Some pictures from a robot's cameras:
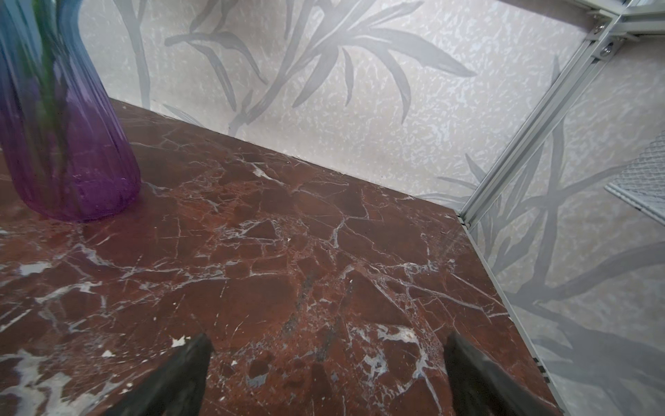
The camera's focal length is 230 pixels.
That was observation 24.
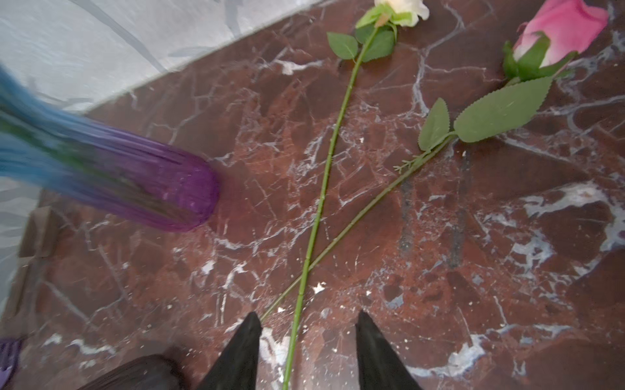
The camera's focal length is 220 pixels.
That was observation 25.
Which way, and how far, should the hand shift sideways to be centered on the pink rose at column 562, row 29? I'd say 0.208m to the right.
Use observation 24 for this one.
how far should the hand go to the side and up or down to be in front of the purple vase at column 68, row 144 Just 0.250m to the left and 0.038m up.
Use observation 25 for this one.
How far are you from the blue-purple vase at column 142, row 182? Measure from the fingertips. I'd put it at 0.234m.
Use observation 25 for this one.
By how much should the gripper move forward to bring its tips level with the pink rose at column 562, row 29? About 0.149m.
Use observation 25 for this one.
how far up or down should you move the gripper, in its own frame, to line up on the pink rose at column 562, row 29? 0.120m up relative to the gripper axis.
